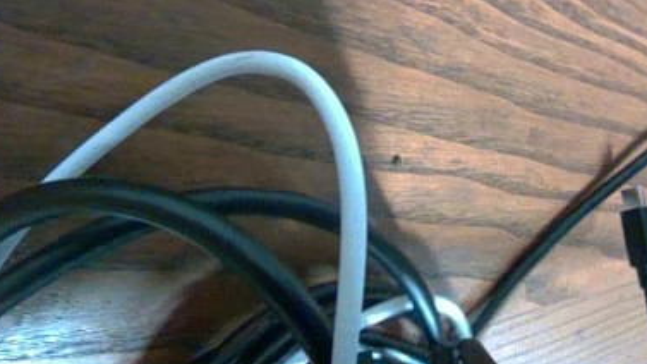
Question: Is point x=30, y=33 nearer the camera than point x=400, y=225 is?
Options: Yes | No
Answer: Yes

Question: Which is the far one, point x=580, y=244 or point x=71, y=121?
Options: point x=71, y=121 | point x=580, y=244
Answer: point x=580, y=244

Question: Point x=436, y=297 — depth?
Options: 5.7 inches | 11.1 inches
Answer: 5.7 inches

